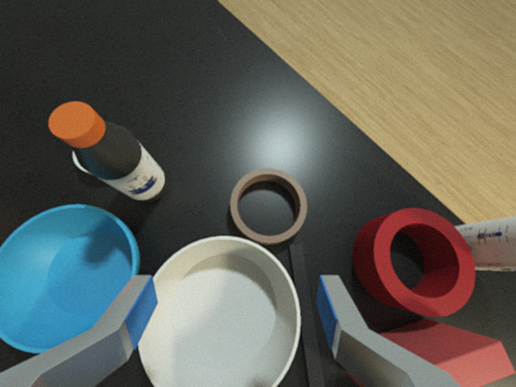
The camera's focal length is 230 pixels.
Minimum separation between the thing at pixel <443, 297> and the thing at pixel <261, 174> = 3 inches
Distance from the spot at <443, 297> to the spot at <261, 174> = 9 inches
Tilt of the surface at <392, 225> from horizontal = 0°
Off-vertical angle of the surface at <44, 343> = 11°
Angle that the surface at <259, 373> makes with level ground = 73°
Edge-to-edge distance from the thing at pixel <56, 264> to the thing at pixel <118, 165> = 1 inch
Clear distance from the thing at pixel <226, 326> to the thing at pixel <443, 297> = 3 inches
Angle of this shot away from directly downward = 17°
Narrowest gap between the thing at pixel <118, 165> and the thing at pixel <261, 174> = 3 inches
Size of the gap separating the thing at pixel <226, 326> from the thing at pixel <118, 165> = 3 inches
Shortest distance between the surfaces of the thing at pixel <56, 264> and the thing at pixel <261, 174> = 4 inches
